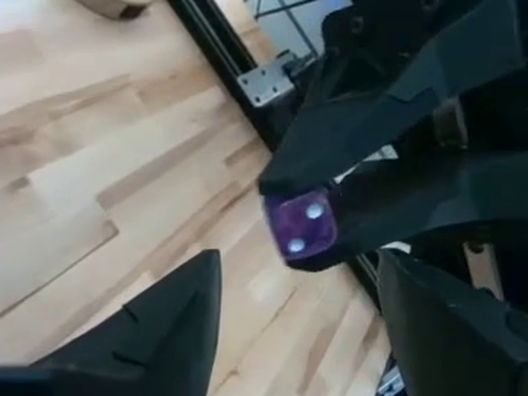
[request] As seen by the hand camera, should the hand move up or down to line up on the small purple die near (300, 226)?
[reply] up
